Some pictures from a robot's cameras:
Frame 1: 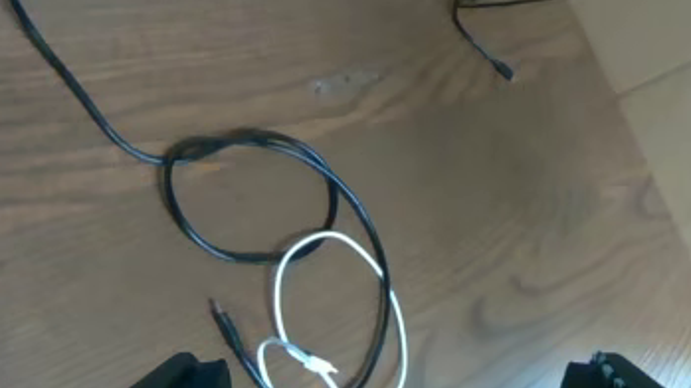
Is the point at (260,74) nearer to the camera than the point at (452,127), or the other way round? the point at (260,74)
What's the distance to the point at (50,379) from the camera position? approx. 354 mm
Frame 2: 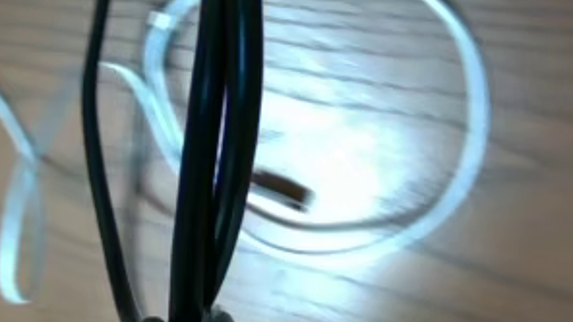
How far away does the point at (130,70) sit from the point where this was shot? approx. 233 mm
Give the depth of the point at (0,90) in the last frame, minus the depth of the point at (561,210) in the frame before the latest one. -456 mm
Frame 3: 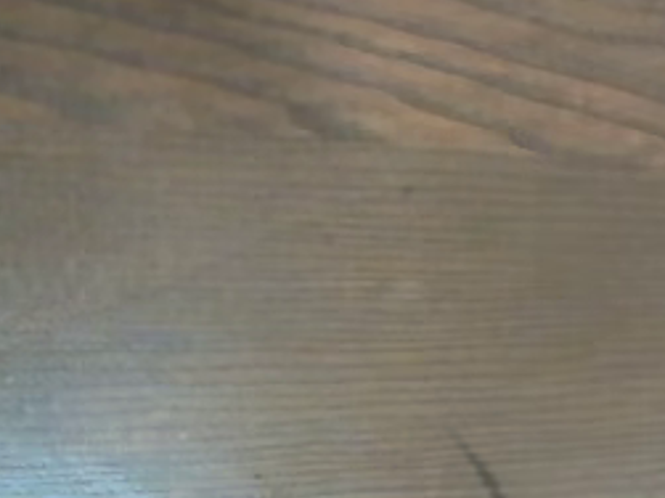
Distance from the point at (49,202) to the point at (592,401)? approx. 228 mm
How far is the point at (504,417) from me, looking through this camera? approx. 340 mm
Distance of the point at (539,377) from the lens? approx. 347 mm
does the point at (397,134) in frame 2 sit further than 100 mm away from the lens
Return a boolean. true
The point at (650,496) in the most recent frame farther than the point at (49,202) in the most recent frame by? approx. 90 mm
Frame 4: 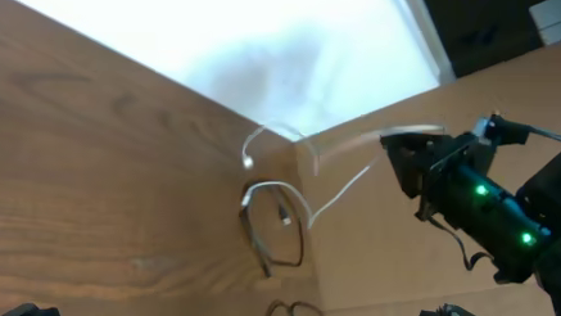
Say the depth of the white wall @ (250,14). approx. 585 mm
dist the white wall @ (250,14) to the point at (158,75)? approx. 185 mm
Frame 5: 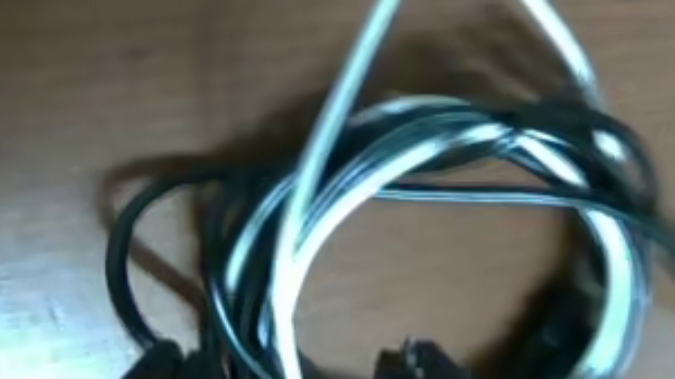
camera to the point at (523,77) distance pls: approx. 210 mm
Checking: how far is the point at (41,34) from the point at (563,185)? approx. 140 mm
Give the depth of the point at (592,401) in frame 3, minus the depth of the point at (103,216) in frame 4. -128 mm
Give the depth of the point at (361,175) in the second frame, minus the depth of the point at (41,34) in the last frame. 83 mm
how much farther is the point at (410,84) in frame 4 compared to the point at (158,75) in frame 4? approx. 219 mm
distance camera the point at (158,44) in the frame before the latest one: approx. 601 mm
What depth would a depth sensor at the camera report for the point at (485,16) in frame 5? approx. 200 mm
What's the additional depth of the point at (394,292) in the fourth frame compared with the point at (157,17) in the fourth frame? approx. 321 mm
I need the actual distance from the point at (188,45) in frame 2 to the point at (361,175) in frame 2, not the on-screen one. approx. 77 mm
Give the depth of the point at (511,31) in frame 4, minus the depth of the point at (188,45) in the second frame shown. 650 mm
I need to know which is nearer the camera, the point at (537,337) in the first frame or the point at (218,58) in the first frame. the point at (218,58) in the first frame
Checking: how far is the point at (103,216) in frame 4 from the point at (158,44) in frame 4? approx. 265 mm
